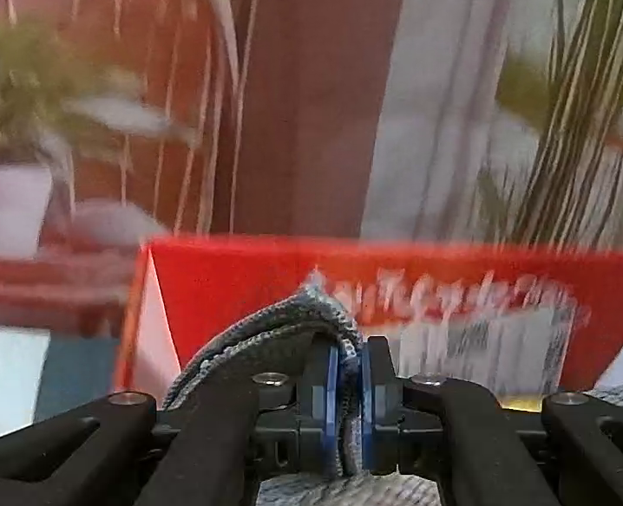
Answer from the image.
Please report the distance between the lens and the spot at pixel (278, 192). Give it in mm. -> 527 mm
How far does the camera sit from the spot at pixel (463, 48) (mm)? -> 469 mm
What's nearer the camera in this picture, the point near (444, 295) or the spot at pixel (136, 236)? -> the point near (444, 295)
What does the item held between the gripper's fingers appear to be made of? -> Woven or knitted fabric
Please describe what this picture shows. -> A black robotic gripper with blue-lined fingers pinches a piece of grey textured fabric in front of a red box, with a blurry patterned backdrop behind it.
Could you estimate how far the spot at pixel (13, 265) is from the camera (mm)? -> 522 mm
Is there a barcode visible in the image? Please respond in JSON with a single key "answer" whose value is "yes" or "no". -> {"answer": "yes"}
